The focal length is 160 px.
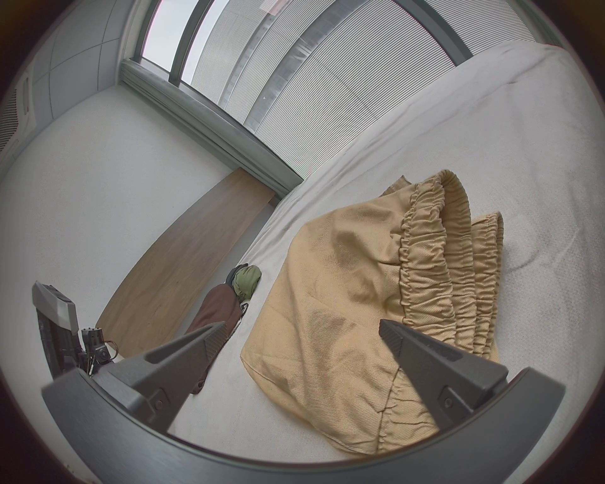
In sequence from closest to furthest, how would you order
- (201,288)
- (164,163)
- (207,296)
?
(207,296) < (201,288) < (164,163)

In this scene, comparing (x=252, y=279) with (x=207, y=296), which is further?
(x=207, y=296)

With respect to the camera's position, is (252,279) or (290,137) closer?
(252,279)

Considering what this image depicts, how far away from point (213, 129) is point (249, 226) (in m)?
0.824

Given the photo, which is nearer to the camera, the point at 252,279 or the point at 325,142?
the point at 252,279

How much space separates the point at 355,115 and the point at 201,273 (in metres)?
1.320

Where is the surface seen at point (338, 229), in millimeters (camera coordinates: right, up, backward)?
(42, 14, -184)

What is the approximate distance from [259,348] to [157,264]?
0.925m

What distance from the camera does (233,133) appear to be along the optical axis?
1028mm

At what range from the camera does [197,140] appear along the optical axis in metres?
1.144

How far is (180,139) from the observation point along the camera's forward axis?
1073 mm

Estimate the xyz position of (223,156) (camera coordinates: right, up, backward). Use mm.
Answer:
(-661, 720, -1205)

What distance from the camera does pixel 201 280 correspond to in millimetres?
821

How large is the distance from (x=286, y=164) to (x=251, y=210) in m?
0.456

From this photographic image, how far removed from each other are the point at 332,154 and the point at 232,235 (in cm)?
88.9

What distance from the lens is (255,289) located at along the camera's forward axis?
17.05 inches

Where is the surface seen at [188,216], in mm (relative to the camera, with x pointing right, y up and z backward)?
(-718, 161, -904)

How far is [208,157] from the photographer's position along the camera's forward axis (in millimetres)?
1201

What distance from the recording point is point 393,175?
24.0 centimetres

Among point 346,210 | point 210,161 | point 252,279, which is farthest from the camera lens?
point 210,161

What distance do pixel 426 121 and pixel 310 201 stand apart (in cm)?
40.2

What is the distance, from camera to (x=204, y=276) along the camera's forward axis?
2.760ft

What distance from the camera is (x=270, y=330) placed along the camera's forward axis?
0.165m
